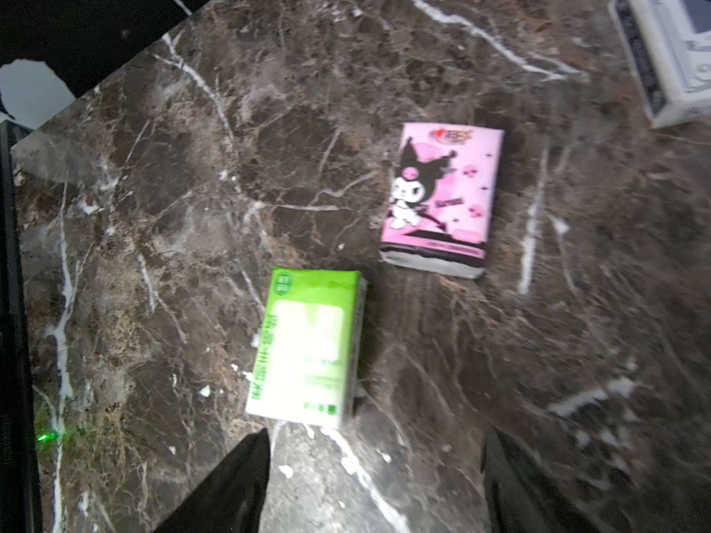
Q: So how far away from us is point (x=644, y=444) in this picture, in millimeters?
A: Approximately 124 millimeters.
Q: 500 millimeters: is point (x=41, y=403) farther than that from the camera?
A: No.
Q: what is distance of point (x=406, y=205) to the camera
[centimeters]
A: Approximately 15 centimeters.
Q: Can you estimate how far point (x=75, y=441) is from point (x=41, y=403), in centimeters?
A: Approximately 5 centimeters.
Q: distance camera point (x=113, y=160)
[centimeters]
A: Approximately 28 centimeters.
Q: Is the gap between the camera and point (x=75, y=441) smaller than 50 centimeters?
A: Yes.
